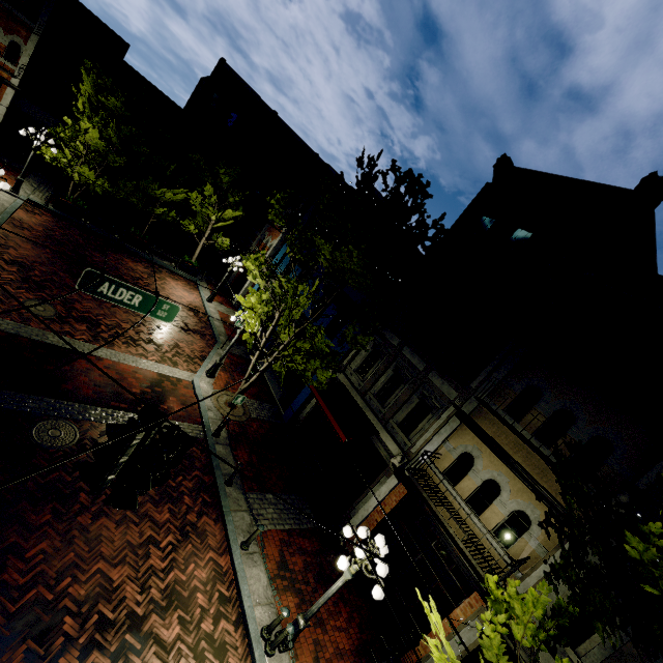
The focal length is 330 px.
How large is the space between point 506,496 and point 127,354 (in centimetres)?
1362

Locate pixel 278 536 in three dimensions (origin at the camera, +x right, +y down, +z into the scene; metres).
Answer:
(-1.62, 6.22, 10.08)

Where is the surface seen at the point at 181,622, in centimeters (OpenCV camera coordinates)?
(-311, 603, 688)

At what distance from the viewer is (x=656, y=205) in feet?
31.0

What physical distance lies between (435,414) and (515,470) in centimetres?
284

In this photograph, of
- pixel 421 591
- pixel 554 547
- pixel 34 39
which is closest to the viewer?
pixel 554 547

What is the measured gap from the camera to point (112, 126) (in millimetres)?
17453

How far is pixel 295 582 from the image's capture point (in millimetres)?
9164

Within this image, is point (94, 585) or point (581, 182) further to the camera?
point (581, 182)

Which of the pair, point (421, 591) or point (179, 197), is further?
point (179, 197)

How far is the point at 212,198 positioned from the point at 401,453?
733 inches

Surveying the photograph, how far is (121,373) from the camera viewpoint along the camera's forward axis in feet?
38.2

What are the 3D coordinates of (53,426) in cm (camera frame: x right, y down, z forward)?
(-715, 244, 852)

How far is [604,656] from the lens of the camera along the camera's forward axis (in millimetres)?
6945

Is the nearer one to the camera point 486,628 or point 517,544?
point 486,628

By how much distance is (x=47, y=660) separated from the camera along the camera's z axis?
17.5 feet

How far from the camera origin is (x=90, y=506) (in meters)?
7.57

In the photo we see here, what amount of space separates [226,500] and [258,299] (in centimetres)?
674

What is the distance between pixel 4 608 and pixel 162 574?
103 inches

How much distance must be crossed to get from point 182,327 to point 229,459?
851cm

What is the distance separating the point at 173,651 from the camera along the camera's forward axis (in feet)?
21.0

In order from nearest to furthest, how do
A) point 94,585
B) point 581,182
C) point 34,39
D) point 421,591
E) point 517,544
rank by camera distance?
point 94,585 < point 517,544 < point 421,591 < point 581,182 < point 34,39

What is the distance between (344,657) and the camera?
27.3 ft
